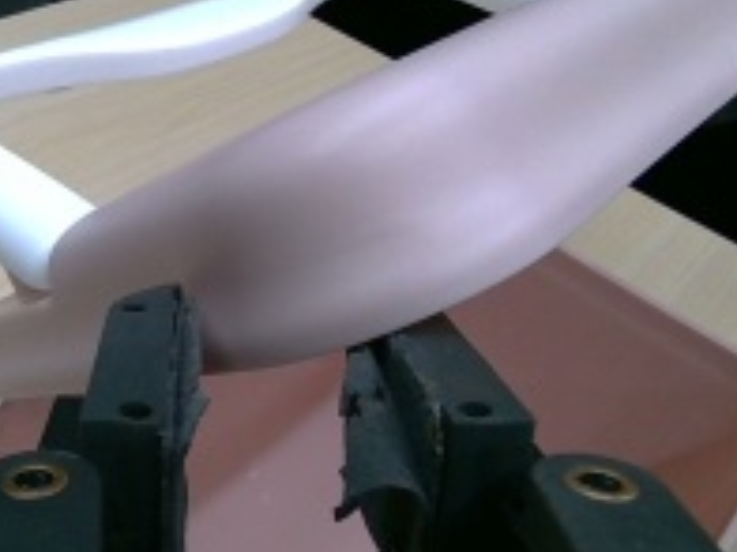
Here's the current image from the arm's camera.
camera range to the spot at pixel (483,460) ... 0.079 m
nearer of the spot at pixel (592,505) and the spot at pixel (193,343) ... The spot at pixel (592,505)
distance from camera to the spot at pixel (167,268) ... 0.114 m
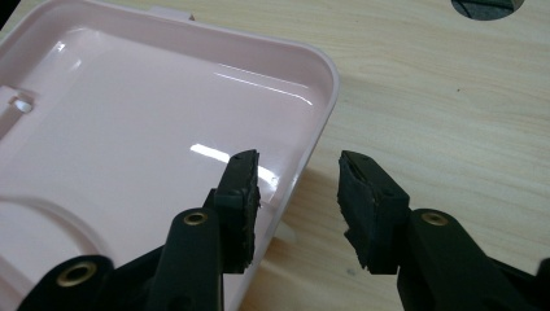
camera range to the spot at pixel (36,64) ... 0.192 m
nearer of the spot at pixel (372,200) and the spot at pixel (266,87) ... The spot at pixel (372,200)
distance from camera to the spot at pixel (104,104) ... 0.176 m
